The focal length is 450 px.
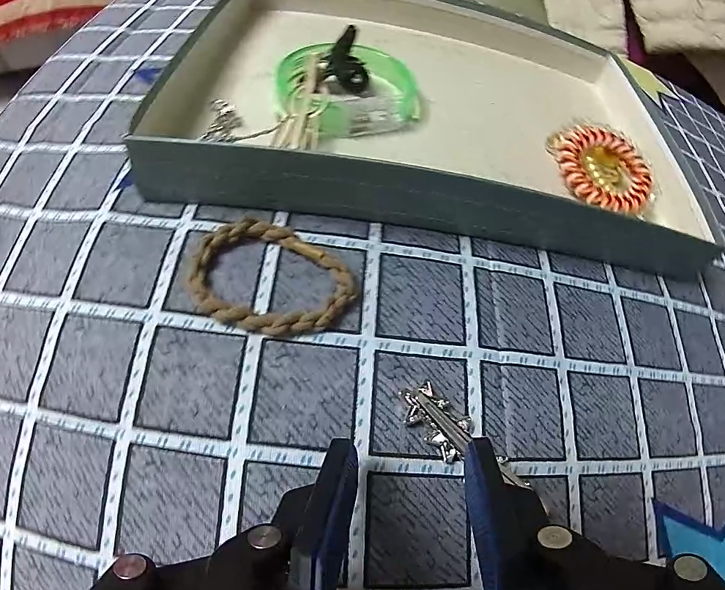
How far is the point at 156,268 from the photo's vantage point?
0.160 metres

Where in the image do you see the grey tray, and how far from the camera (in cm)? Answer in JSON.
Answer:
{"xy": [406, 198], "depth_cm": 17.3}

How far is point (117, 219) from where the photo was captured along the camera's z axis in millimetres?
169

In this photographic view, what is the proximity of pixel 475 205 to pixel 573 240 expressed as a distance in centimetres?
5.3

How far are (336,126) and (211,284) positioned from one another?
0.316 feet

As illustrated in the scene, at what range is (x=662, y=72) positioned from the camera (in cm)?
53.3

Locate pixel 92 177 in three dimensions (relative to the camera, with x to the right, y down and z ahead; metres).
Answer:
(-0.126, -0.056, 0.179)

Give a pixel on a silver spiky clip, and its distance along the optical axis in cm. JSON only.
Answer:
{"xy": [434, 415], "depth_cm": 14.7}

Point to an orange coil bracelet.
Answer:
[600,168]

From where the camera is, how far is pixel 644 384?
169 mm

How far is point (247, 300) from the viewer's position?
16.0cm

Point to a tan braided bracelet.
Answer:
(271, 282)

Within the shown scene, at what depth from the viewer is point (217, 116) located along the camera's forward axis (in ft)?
0.672

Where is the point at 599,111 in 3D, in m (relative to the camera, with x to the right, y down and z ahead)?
(0.176, -0.146, 0.292)

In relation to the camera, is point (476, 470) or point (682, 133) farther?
point (682, 133)

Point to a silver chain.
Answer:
(223, 121)

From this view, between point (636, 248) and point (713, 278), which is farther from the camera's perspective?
point (713, 278)

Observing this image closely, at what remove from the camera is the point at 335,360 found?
0.501 feet

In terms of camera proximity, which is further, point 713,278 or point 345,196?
point 713,278

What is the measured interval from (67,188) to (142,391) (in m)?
0.111

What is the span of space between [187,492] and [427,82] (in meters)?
0.249

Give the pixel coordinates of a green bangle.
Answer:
(348, 88)

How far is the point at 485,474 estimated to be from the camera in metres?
0.091
